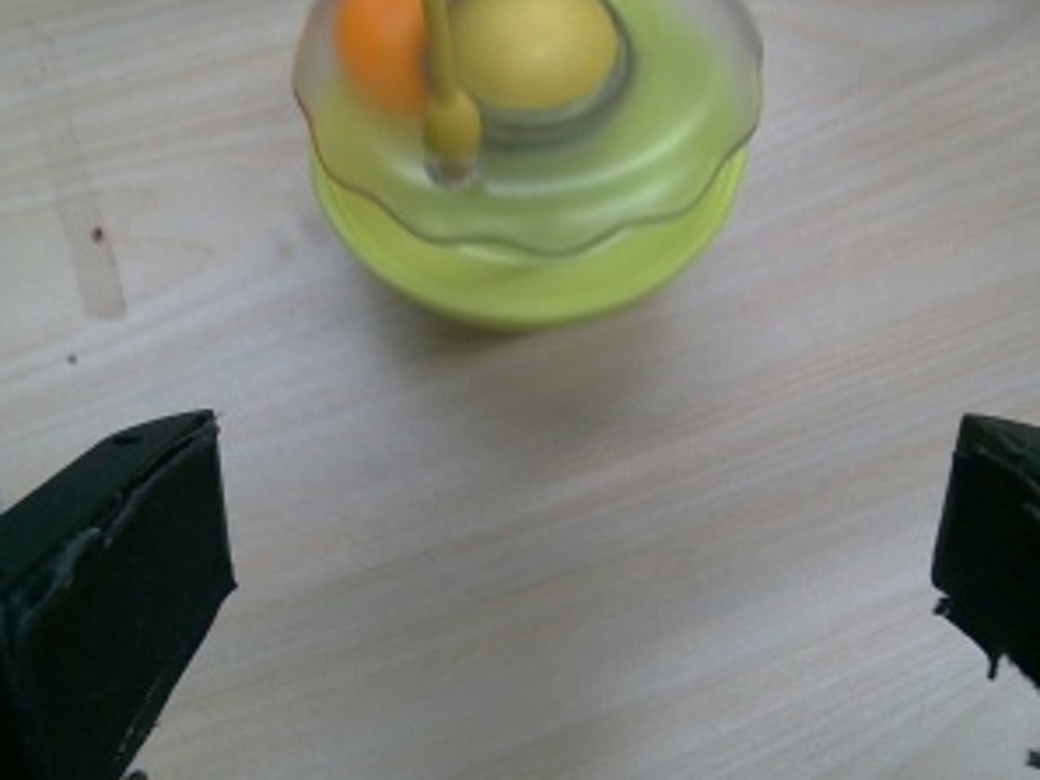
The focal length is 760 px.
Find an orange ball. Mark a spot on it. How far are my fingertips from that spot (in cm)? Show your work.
Where the fingertips would meet: at (576, 453), depth ≈ 11.4 cm
Orange ball: at (365, 40), depth ≈ 12.9 cm
Ahead = object depth − fingertip depth = 12.9 − 11.4 = 1.5 cm
Right of the fingertips ≈ -3.4 cm
Down from the fingertips ≈ -6.9 cm
Total distance = √(ahead² + right² + down²) = √(1.5² + (-3.4)² + (-6.9)²) = 7.8 cm
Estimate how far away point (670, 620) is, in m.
0.166
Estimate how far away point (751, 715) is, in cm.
16.1
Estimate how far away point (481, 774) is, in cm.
15.7
